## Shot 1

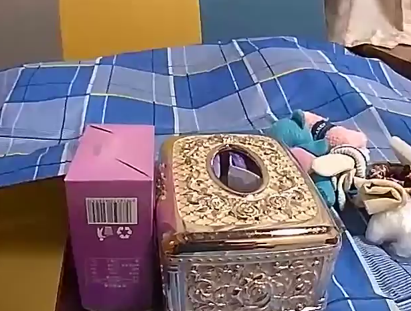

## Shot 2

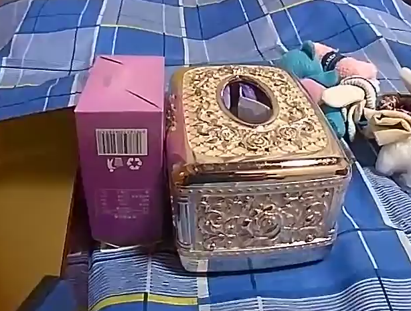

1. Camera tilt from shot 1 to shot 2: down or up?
down
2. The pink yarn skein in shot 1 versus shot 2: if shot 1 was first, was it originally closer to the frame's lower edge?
yes
